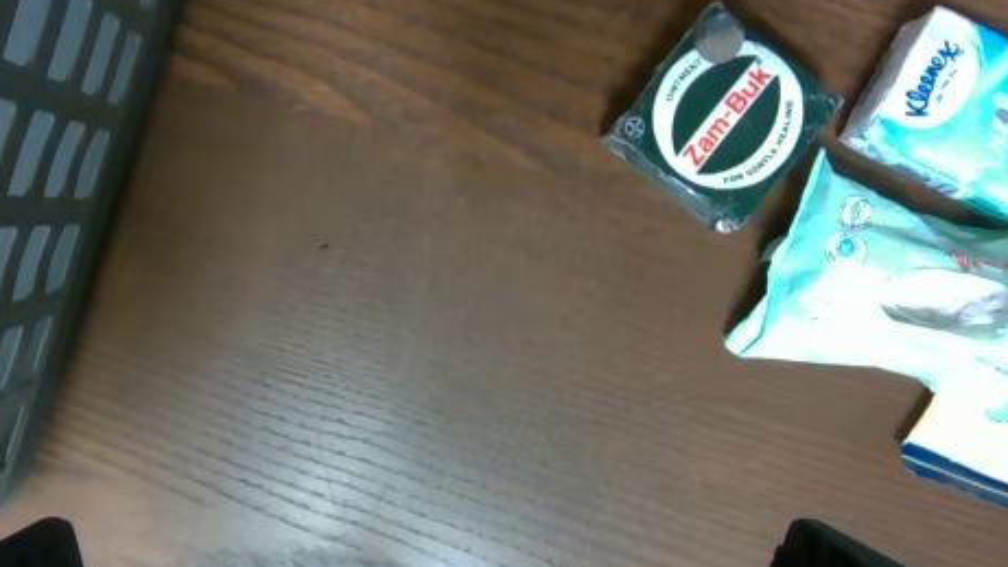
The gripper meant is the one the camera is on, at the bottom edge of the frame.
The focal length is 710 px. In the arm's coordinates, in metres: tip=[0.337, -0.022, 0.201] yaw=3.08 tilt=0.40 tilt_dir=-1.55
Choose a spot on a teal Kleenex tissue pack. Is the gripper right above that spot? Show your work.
Teal Kleenex tissue pack: at (980, 103)
Spot straight below the gripper: (435, 360)
Gap right in the image: about 0.196 m
Gap up in the image: about 0.102 m
Image right, in the arm's axes = (cos(yaw), sin(yaw)) = (cos(3.08), sin(3.08)) = (-0.998, 0.062)
Image up, in the arm's axes = (-sin(yaw), cos(yaw)) = (-0.062, -0.998)
Move = gap right * image right + gap up * image up = 0.196 * (-0.998, 0.062) + 0.102 * (-0.062, -0.998) = (-0.202, -0.090) m
Goal = tip + move = (0.337, -0.022) + (-0.202, -0.090) = (0.135, -0.112) m
Length of the move = sqrt((-0.202)^2 + (-0.090)^2) = 0.221 m
Lined up (within 0.02 m)? 0.221 >= 0.02, so no
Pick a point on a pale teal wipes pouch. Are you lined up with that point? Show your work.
Pale teal wipes pouch: at (930, 292)
Spot straight below the gripper: (435, 360)
Gap right in the image: about 0.180 m
Gap up in the image: about 0.034 m
Image right, in the arm's axes = (cos(yaw), sin(yaw)) = (cos(3.08), sin(3.08)) = (-0.998, 0.062)
Image up, in the arm's axes = (-sin(yaw), cos(yaw)) = (-0.062, -0.998)
Move = gap right * image right + gap up * image up = 0.180 * (-0.998, 0.062) + 0.034 * (-0.062, -0.998) = (-0.182, -0.023) m
Goal = tip + move = (0.337, -0.022) + (-0.182, -0.023) = (0.155, -0.045) m
Length of the move = sqrt((-0.182)^2 + (-0.023)^2) = 0.183 m
Lined up (within 0.02 m)? 0.183 >= 0.02, so no
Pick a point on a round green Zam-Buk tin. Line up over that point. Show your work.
Round green Zam-Buk tin: at (722, 119)
Spot straight below the gripper: (435, 360)
Gap right in the image: about 0.106 m
Gap up in the image: about 0.098 m
Image right, in the arm's axes = (cos(yaw), sin(yaw)) = (cos(3.08), sin(3.08)) = (-0.998, 0.062)
Image up, in the arm's axes = (-sin(yaw), cos(yaw)) = (-0.062, -0.998)
Move = gap right * image right + gap up * image up = 0.106 * (-0.998, 0.062) + 0.098 * (-0.062, -0.998) = (-0.112, -0.091) m
Goal = tip + move = (0.337, -0.022) + (-0.112, -0.091) = (0.225, -0.113) m
Length of the move = sqrt((-0.112)^2 + (-0.091)^2) = 0.144 m
Lined up already (within 0.02 m)? 0.144 >= 0.02, so no
